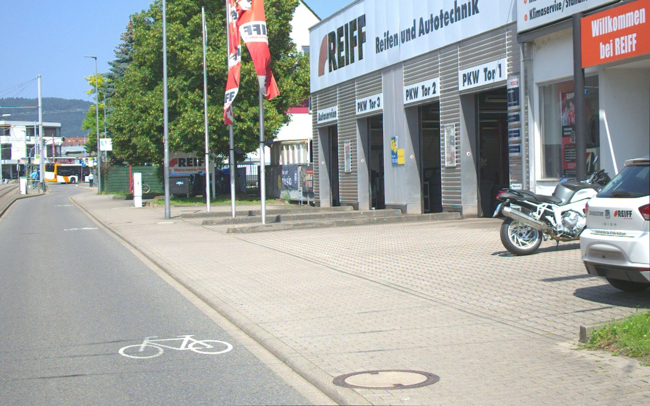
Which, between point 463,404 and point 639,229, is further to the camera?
point 639,229

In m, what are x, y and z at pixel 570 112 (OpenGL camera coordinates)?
(5.19, 1.79, -24.28)

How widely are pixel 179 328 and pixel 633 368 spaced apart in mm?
4994

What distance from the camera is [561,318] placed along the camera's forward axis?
424 inches

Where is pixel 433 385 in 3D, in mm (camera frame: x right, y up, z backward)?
(762, -1281, -8012)

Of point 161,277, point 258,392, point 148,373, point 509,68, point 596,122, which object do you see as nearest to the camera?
point 258,392

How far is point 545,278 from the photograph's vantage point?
13.9 metres

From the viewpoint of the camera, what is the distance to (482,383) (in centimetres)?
791

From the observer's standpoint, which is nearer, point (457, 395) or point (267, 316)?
point (457, 395)

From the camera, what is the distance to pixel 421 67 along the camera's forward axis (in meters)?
32.0

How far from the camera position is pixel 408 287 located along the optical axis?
14.1m

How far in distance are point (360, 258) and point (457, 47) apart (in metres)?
12.2

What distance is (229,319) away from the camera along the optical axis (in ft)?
39.4

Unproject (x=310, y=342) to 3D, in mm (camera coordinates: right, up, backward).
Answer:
(-103, -1231, -9995)

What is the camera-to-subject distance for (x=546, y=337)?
9.89 metres

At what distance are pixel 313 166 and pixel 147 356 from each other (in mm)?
37116

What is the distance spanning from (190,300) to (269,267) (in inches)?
152

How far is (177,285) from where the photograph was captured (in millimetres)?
15777

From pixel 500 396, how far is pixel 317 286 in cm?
727

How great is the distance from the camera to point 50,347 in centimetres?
1058

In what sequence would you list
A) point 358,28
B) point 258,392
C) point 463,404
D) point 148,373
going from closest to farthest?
1. point 463,404
2. point 258,392
3. point 148,373
4. point 358,28

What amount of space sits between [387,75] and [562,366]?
89.9 feet

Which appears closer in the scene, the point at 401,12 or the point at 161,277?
the point at 161,277
